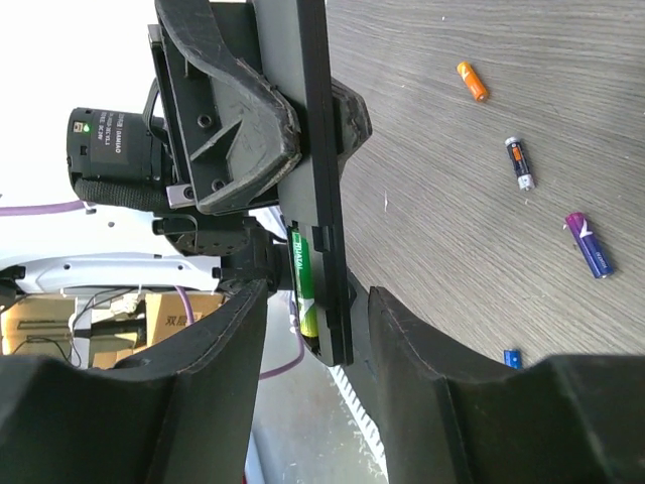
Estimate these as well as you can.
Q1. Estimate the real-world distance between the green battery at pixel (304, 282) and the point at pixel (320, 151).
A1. approx. 2.1 inches

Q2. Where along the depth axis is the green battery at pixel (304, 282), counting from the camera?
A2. approx. 5.8 inches

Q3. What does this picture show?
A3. It shows robot grippers working beside a table with small batteries spread over it.

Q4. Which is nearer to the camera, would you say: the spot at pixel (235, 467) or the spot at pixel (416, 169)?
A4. the spot at pixel (235, 467)

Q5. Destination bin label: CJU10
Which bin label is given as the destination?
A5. The destination bin label is CJU10.

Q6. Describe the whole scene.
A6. Several small batteries lie scattered on a grey, wood-grained surface. Black gripper fingers reach in from the bottom, and another black gripper hangs over the table's edge with a green and yellow battery by its jaw. A white area, cables and some cardboard boxes can be seen to the left.

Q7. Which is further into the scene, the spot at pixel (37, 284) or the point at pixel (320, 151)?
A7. the spot at pixel (37, 284)

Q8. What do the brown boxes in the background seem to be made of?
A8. They seem to be made of cardboard.

